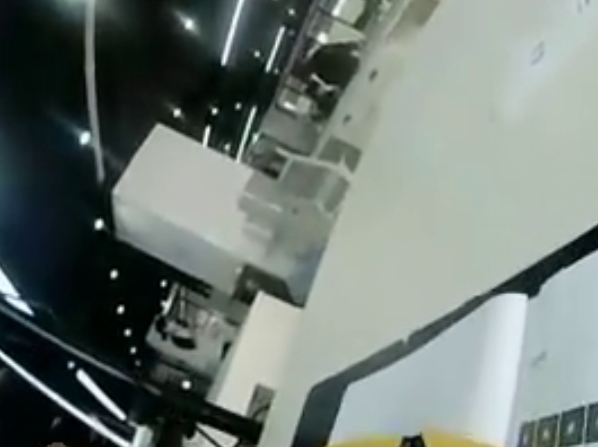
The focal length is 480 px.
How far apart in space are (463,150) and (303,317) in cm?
38.1

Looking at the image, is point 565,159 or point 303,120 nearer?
point 565,159

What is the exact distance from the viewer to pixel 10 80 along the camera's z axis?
9.195 feet

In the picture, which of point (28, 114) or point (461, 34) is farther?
point (28, 114)

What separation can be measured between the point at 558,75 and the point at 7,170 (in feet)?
12.96

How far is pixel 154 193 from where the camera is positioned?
4578mm

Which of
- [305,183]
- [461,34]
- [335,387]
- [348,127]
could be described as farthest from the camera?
[305,183]

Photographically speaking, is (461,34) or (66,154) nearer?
(461,34)

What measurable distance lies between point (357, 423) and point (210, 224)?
14.146 ft

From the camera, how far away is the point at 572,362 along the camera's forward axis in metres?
0.09

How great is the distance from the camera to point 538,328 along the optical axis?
0.10 metres

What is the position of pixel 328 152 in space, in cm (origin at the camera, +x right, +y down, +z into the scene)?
(19.2, -47.9, 320.1)

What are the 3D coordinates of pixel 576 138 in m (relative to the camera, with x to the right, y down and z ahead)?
(0.094, -0.030, 0.142)

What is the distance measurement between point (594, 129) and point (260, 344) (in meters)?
1.87

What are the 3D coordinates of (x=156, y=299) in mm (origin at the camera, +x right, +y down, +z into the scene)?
(-1618, 825, 5159)

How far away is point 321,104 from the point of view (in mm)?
4732

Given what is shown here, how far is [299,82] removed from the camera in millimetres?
4793

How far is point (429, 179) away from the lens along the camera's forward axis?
0.994 feet

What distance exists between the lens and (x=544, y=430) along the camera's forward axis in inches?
3.31

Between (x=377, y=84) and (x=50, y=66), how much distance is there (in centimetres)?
242.5

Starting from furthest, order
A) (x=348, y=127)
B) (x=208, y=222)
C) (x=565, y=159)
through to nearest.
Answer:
(x=208, y=222) → (x=348, y=127) → (x=565, y=159)

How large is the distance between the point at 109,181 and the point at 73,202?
0.48 meters

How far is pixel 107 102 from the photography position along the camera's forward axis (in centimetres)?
395.0
